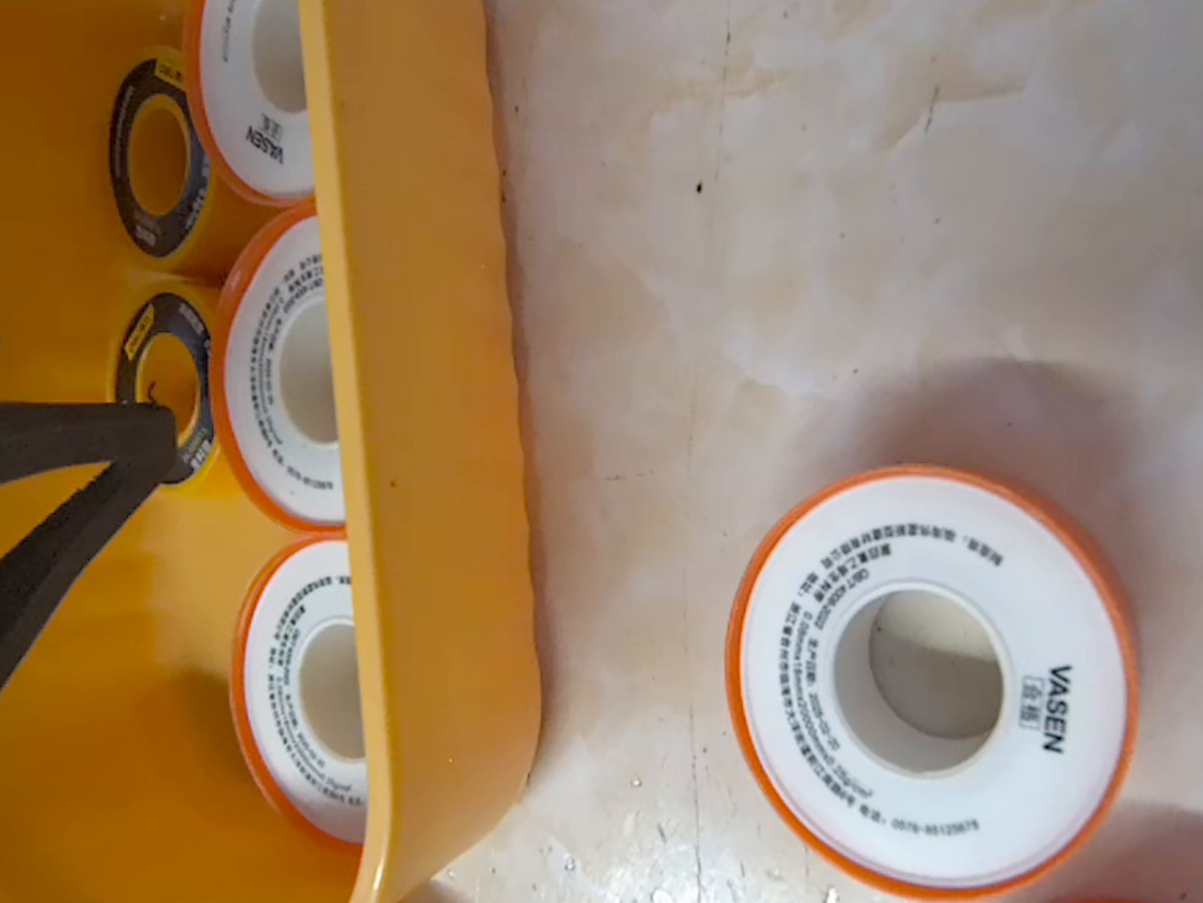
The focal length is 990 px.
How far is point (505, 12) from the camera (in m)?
0.233
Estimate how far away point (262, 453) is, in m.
0.243
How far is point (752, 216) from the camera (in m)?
0.208
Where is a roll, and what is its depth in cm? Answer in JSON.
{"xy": [934, 637], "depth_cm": 19.4}
